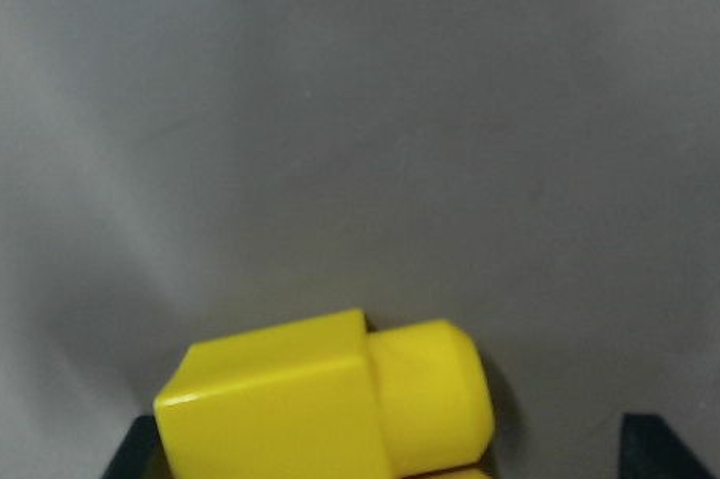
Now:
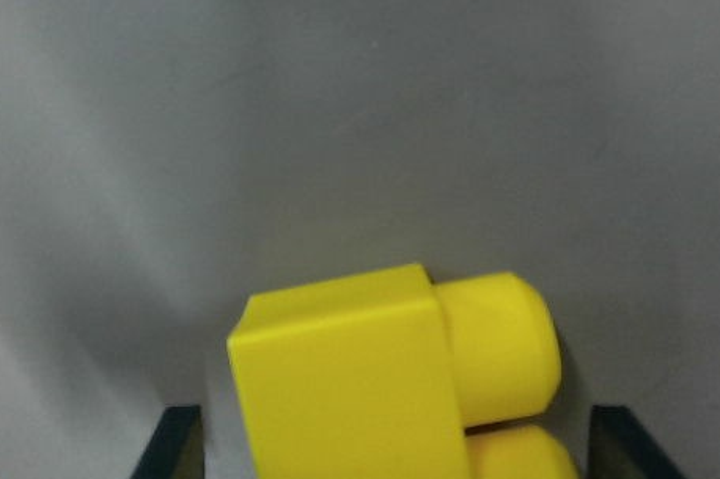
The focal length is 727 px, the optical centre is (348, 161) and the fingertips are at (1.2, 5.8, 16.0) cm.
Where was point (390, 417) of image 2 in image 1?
[319, 471]
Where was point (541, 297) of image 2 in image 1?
[473, 345]
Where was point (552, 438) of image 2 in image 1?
out of view
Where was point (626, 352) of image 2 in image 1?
[568, 392]
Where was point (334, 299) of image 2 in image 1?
[268, 349]
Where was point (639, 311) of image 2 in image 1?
[579, 351]
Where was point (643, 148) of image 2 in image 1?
[581, 188]
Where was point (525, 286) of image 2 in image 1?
[458, 334]
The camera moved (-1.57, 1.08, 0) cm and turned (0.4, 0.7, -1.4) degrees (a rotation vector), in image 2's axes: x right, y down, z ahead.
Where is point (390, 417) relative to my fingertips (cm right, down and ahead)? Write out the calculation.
Same point in image 1: (319, 471)
Lens distortion: small
Corrected for the turn = (319, 471) rotated by (-0.4, -0.7, 1.4) degrees = (302, 476)
Disparity in x = 302 - 390 = -88 px
Pixels from centre = 302 - 348 = -46 px
Depth = (focal length * move right - pixels from centre * move ahead) / disparity = (727 * (-1.57) - (-46) * 0) / (-88) = (-1141.39 - 0) / (-88) = -1141.39 / (-88) = 13.0 cm
Right of the camera = (x - centre x) * depth / focal length = (390 - 348) * 13.0 / 727 = 0.8 cm
Down from the camera = (y - centre y) * depth / focal length = (417 - 161) * 13.0 / 727 = 4.6 cm
Offset = (right, down, depth) - fingertips = (0.8, 4.6, 13.0) - (1.2, 5.8, 16.0) = (-0.4, -1.2, -3.0) cm
Would closing now pinch that exact spot? maybe
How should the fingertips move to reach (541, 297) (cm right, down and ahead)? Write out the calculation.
Same point in image 1: (473, 345)
Lens distortion: small
Corrected for the turn = (473, 345) rotated by (-0.4, -0.7, 1.4) degrees = (460, 353)
Disparity in x = 460 - 541 = -81 px
Pixels from centre = 460 - 348 = 112 px
Depth = (focal length * move right - pixels from centre * move ahead) / disparity = (727 * (-1.57) - 112 * 0) / (-81) = (-1141.39 - 0) / (-81) = -1141.39 / (-81) = 14.1 cm
Right of the camera = (x - centre x) * depth / focal length = (541 - 348) * 14.1 / 727 = 3.7 cm
Down from the camera = (y - centre y) * depth / focal length = (297 - 161) * 14.1 / 727 = 2.6 cm
Offset = (right, down, depth) - fingertips = (3.7, 2.6, 14.1) - (1.2, 5.8, 16.0) = (2.5, -3.2, -1.9) cm
Would closing now pinch that exact spot? no
